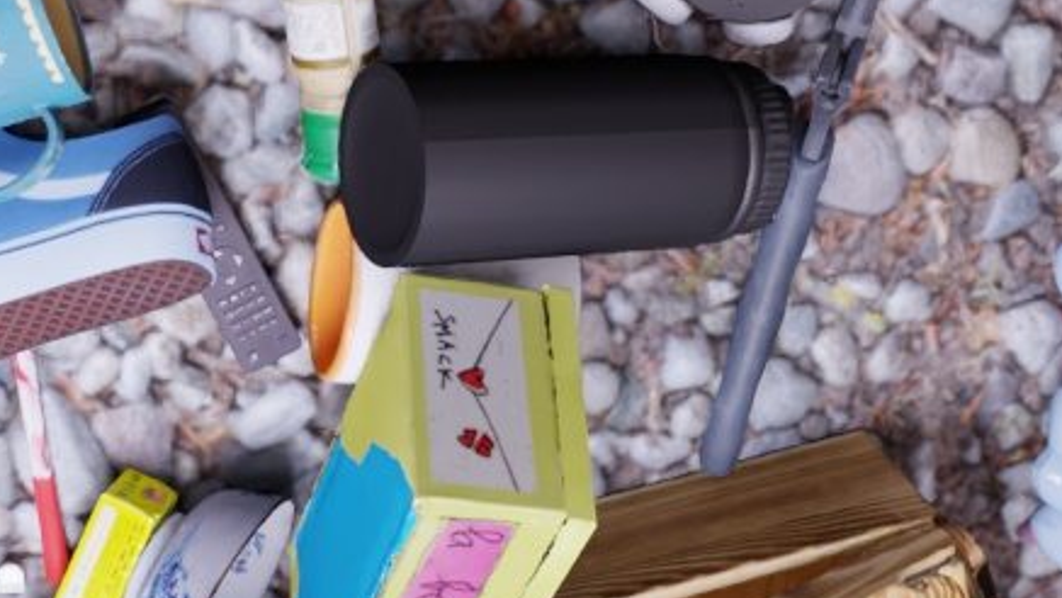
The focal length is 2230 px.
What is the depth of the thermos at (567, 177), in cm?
96.0
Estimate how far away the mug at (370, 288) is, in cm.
100.2
